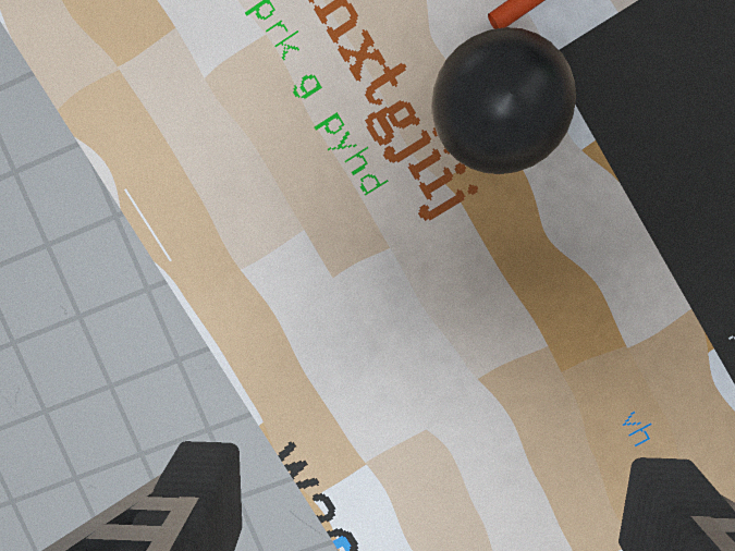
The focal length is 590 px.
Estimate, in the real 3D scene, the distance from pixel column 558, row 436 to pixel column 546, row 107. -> 4.0 inches.
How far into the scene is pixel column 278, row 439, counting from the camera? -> 7.6 inches.
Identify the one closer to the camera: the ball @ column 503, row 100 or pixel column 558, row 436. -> The ball @ column 503, row 100.
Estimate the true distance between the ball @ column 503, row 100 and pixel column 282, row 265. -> 3.3 inches.
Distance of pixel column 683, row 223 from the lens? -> 6.9 inches.
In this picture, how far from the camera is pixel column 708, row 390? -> 7.1 inches.
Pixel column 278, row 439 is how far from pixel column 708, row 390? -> 5.3 inches.
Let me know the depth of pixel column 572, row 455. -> 7.3 inches.
